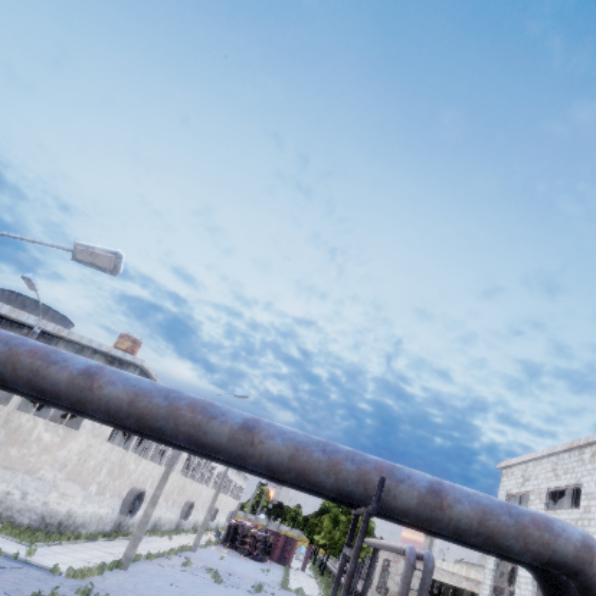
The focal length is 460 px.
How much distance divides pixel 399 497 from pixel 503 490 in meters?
23.6

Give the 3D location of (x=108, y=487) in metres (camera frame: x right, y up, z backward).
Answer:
(-11.51, -12.01, -29.28)

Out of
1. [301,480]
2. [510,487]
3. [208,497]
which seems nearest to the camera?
[301,480]

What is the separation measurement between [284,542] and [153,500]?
33.7 metres

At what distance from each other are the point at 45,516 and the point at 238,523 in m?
31.2

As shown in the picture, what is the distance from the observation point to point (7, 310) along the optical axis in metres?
29.1

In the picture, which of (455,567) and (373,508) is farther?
(455,567)

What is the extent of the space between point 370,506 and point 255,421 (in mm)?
1592

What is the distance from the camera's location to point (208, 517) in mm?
38735

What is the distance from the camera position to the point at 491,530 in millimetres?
4585

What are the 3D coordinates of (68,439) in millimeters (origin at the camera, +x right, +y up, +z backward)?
(-12256, -7989, -26285)

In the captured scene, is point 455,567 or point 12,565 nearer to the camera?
point 12,565

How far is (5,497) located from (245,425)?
1025 inches

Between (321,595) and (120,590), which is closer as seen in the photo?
(120,590)

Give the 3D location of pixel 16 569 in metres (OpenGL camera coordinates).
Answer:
(-10.10, -10.05, -17.30)

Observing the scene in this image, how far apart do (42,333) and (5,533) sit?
444 inches

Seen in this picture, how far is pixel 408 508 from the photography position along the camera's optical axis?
4742mm

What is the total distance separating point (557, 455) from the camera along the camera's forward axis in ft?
64.0

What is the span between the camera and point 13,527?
22.2 metres

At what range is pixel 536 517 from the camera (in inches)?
184

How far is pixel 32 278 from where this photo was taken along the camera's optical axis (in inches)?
827

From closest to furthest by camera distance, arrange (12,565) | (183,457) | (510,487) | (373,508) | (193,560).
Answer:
(373,508) < (12,565) < (510,487) < (193,560) < (183,457)

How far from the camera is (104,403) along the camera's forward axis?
530 centimetres
